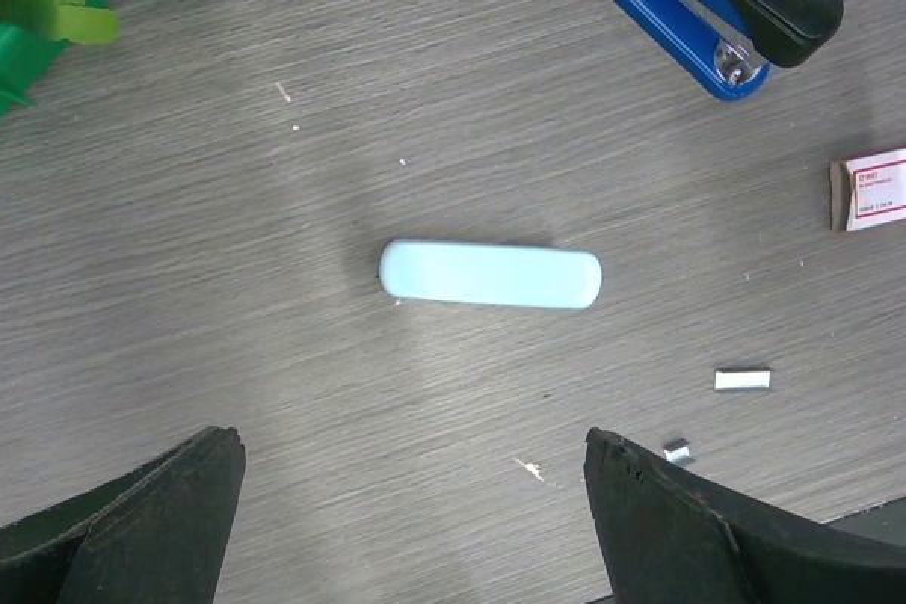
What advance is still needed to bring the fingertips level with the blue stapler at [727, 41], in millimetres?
Approx. 230 mm.
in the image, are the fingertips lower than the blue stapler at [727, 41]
Yes.
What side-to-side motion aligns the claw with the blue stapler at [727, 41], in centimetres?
It's 15.7 cm right.
